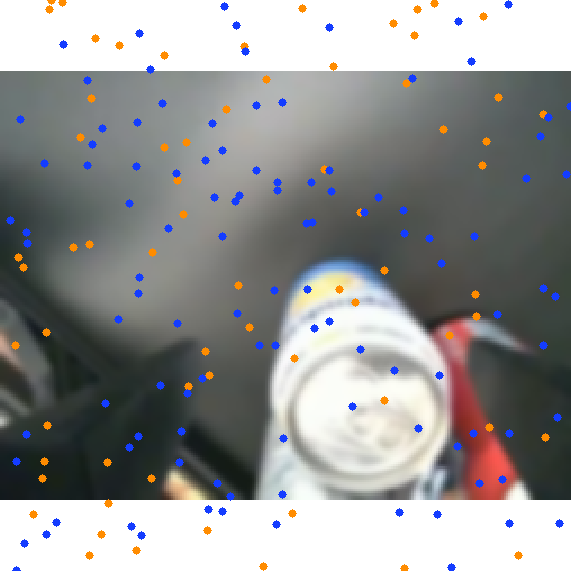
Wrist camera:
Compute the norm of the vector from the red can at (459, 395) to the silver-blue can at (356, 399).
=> Approximately 7.5cm
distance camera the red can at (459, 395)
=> Approximately 17.1cm
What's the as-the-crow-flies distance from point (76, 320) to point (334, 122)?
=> Approximately 20.3cm
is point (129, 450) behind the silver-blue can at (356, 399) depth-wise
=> No
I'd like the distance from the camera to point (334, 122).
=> Approximately 21.4cm
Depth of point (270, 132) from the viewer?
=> Approximately 21.7cm
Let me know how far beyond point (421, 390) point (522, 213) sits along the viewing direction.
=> Approximately 9.8cm
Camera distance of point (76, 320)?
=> Approximately 25.5cm
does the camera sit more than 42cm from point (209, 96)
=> No
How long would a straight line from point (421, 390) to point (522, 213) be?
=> Approximately 15.6cm
